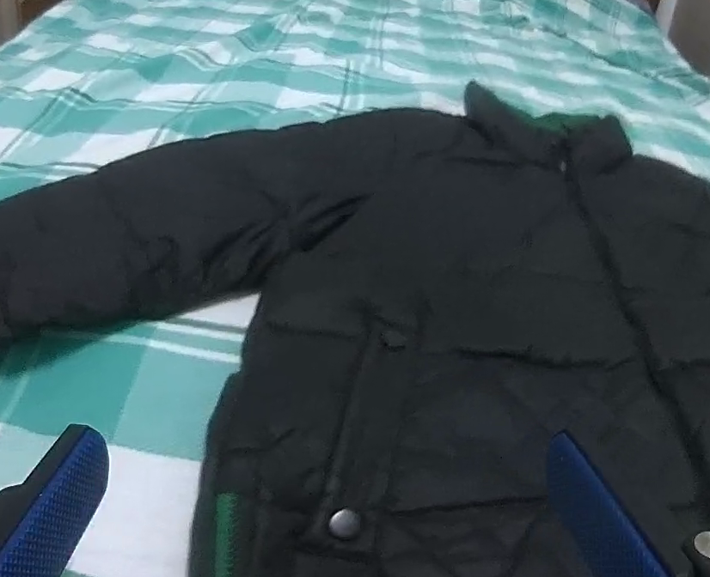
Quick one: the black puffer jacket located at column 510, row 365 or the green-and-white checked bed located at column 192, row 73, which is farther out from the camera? the green-and-white checked bed
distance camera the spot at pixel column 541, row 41 1129 mm
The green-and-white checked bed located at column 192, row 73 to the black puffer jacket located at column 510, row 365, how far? 587 mm
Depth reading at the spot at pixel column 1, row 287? 278 mm
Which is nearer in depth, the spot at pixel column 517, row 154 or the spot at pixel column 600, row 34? the spot at pixel column 517, row 154
